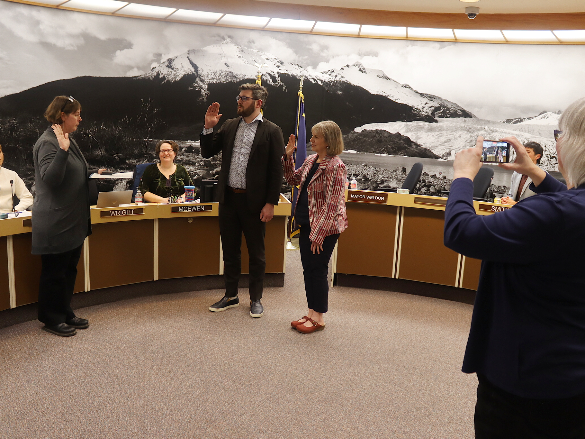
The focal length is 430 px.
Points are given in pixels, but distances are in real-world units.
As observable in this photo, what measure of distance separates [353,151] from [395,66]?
136 cm

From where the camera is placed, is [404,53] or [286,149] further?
[404,53]

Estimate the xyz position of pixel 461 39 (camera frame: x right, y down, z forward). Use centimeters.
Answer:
(237, -252, 603)

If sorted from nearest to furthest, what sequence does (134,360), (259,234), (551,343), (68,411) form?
1. (551,343)
2. (68,411)
3. (134,360)
4. (259,234)

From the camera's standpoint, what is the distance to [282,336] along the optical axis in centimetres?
312

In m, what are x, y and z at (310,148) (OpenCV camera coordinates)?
(0.27, -1.08, 6.57)

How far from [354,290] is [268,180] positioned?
5.01 feet

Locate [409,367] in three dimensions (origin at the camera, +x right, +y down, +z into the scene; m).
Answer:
(0.75, 0.95, 2.76)

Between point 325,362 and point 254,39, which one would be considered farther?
point 254,39

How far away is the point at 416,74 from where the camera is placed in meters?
6.30

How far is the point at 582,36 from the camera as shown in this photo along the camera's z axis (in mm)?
5516

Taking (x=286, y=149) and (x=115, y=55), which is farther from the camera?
(x=115, y=55)

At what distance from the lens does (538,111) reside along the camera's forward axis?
6020mm

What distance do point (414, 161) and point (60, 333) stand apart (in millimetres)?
5215

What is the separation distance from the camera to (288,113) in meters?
6.38

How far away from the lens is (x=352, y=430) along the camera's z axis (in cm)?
211

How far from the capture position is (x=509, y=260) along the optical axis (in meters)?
0.98

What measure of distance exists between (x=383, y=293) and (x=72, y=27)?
4699 millimetres

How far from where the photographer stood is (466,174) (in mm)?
1118

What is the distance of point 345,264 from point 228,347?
5.40 feet

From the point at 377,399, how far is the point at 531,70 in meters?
5.47

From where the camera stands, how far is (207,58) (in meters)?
5.94

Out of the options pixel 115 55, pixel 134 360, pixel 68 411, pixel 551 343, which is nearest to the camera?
pixel 551 343
